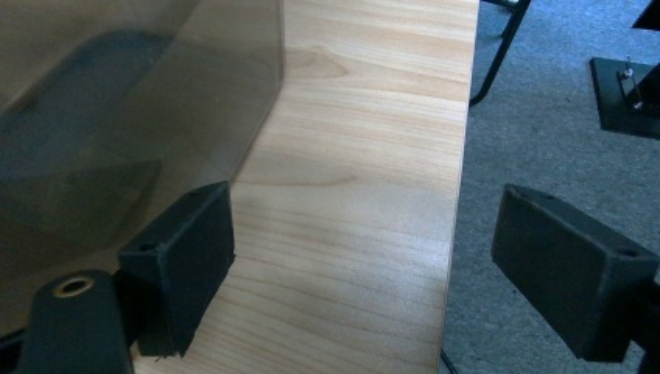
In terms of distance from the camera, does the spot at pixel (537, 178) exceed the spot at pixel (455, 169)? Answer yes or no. Yes.
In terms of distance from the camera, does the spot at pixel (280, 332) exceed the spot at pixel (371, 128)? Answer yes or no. No.
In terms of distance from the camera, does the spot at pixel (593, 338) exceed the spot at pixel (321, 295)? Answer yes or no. No.
